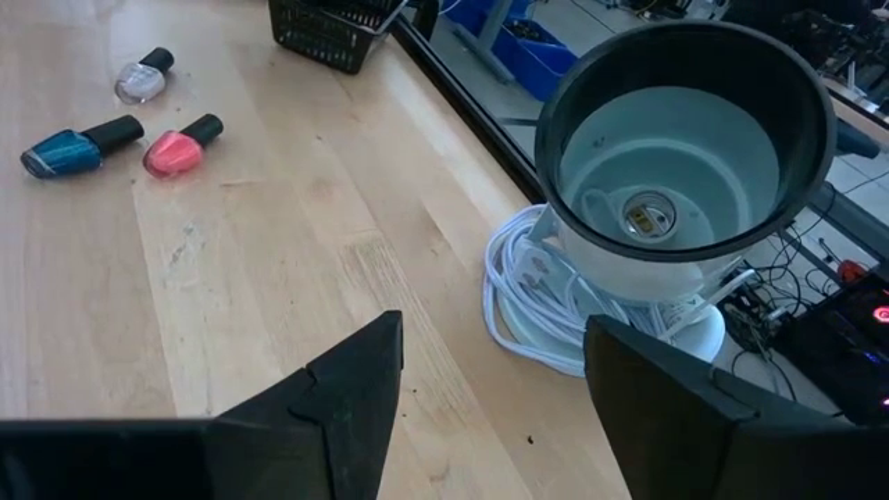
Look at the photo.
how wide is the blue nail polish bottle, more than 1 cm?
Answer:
Yes
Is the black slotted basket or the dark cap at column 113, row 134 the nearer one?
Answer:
The dark cap
